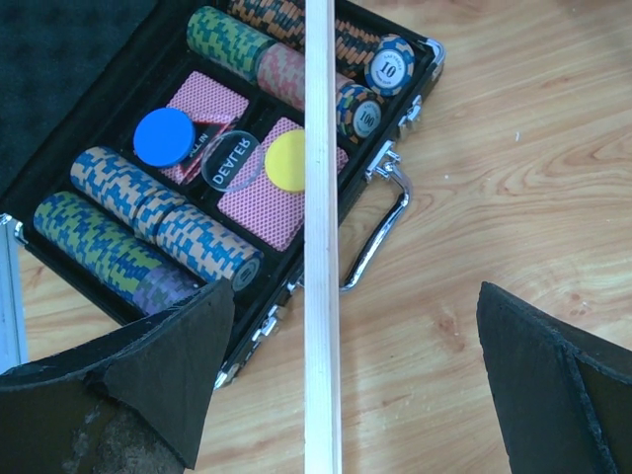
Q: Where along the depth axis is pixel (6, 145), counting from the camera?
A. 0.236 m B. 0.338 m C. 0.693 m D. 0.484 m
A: B.
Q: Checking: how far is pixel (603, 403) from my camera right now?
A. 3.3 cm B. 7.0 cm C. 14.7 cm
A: B.
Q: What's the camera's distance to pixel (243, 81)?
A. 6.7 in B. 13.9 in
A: B.
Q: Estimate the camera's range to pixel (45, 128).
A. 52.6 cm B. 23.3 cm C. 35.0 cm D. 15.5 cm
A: C.
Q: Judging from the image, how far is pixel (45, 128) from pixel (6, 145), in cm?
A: 2.9 cm
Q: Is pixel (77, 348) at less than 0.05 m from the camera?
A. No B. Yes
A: A.
